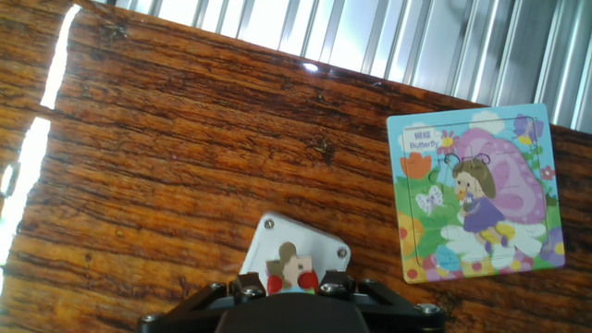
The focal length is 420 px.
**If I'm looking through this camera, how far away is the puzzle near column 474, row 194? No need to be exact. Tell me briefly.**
38 cm, roughly.

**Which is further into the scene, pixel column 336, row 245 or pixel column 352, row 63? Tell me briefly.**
Pixel column 352, row 63 is further.

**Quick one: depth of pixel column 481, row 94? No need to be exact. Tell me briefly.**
39 cm from the camera.

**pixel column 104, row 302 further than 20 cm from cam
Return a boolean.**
true

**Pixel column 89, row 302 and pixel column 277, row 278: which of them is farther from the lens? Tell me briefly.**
Pixel column 89, row 302 is further away.

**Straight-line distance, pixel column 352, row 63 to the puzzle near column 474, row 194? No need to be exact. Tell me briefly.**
16 cm or so.

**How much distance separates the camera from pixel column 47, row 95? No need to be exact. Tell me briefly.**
37 cm from the camera.

